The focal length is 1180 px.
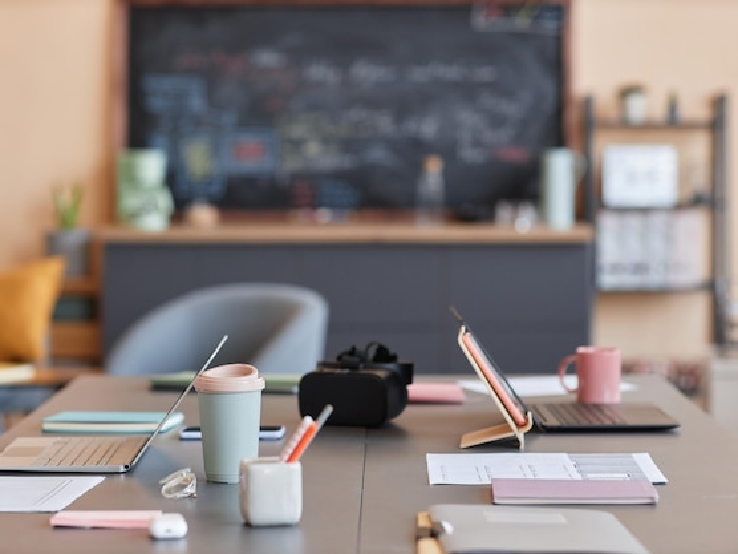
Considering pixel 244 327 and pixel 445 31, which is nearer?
pixel 244 327

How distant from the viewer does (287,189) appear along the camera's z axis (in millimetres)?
5152

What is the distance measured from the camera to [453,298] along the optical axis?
15.4ft

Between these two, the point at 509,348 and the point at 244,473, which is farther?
the point at 509,348

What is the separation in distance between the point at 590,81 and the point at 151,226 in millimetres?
1978

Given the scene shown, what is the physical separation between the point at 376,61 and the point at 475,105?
474mm

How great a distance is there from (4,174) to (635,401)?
3706 millimetres

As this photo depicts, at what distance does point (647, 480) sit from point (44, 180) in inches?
161

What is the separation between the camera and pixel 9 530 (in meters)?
1.34

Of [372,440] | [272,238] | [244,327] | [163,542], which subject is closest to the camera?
[163,542]

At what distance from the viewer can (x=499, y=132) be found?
16.9ft

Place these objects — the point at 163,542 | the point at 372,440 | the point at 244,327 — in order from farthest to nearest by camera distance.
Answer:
the point at 244,327 > the point at 372,440 > the point at 163,542

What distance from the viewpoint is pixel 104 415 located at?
2016 mm

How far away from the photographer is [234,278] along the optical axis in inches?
185

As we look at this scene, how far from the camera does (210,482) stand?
1564 mm

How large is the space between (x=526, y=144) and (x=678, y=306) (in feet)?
3.21

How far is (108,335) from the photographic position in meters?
4.77

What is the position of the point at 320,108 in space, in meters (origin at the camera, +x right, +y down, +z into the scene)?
(-0.21, -0.73, 5.14)

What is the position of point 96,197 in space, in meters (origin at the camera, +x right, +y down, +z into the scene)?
(-1.20, -0.35, 5.18)

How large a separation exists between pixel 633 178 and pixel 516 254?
70 cm

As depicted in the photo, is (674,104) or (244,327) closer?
(244,327)

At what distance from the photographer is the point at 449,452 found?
69.6 inches

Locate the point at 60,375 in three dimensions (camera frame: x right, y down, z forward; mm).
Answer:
(-1033, 329, 3949)
